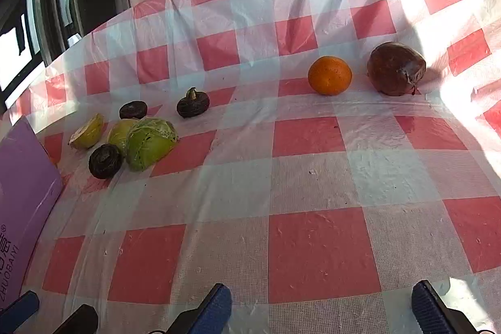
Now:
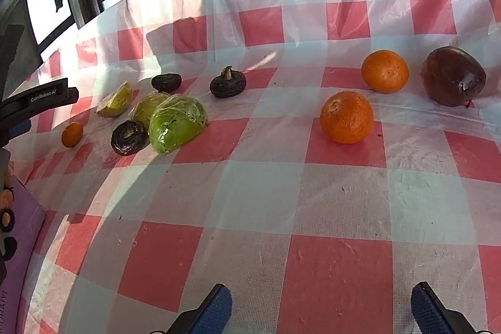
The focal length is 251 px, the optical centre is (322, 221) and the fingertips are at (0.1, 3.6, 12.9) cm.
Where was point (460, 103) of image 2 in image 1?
[406, 91]
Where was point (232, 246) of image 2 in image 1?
[215, 234]
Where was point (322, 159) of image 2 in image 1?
[288, 152]
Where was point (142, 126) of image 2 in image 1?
[117, 149]
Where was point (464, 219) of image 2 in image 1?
[425, 181]
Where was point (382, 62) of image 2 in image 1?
[325, 67]
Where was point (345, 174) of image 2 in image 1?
[310, 161]
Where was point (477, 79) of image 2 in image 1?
[418, 64]
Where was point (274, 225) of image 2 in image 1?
[252, 210]
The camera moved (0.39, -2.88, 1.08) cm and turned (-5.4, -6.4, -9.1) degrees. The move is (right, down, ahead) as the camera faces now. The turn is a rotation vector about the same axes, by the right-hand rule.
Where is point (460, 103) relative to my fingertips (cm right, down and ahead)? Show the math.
In image 1: (406, 91)
Lens distortion: too large to triangulate
Depth by eye ≈ 19.4 cm
Right of the camera ≈ 13.2 cm
Down from the camera ≈ -11.3 cm
From the fingertips = (right, down, depth) - fingertips = (13.2, -11.3, 19.4) - (0.1, 3.6, 12.9) = (13.1, -14.9, 6.5) cm
Between the fingers? no
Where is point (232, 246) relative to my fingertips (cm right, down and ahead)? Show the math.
In image 1: (215, 234)
Lens distortion: small
Without the rotation = (215, 234) rotated by (5.4, 6.4, 9.1) degrees = (248, 196)
Disparity in y = 196 - 246 = -50 px
Pixels from centre = 196 - 221 = -25 px
Depth = (focal length * move down - pixels from centre * move ahead) / disparity = (251 * (-2.88) - (-25) * 1.08) / (-50) = (-722.88 - (-27)) / (-50) = -695.88 / (-50) = 13.9 cm
Right of the camera ≈ -5.2 cm
Down from the camera ≈ 1.4 cm
From the fingertips = (right, down, depth) - fingertips = (-5.2, 1.4, 13.9) - (0.1, 3.6, 12.9) = (-5.3, -2.2, 1.0) cm
Between the fingers? no
